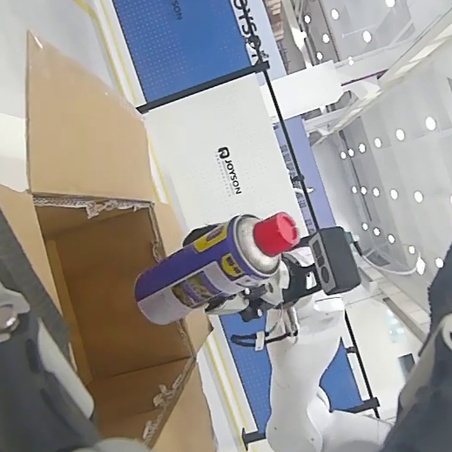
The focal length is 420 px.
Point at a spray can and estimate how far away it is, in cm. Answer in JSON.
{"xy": [232, 255], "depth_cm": 36.4}
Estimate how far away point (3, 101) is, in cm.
169.2
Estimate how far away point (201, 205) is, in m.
3.305
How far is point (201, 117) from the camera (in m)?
3.247
